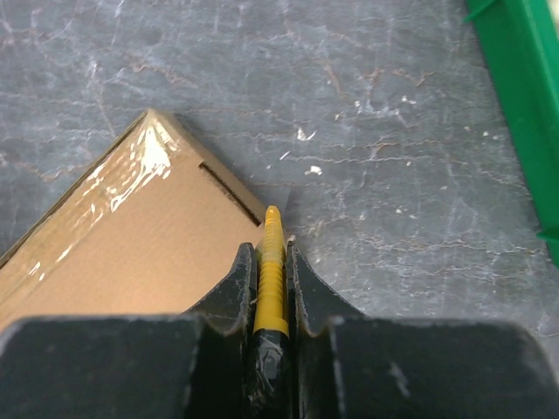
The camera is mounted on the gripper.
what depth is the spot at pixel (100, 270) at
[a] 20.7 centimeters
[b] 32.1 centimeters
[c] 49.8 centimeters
a

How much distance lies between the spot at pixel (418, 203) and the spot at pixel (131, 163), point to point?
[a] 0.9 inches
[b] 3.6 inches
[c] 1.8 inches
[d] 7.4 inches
d

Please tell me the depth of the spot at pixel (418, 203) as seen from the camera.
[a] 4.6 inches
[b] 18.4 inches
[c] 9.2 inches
c

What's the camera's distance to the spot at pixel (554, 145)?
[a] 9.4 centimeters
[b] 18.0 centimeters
b

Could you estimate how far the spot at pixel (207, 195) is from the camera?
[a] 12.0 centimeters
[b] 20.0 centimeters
b

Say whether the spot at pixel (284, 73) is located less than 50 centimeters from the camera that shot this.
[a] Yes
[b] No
a

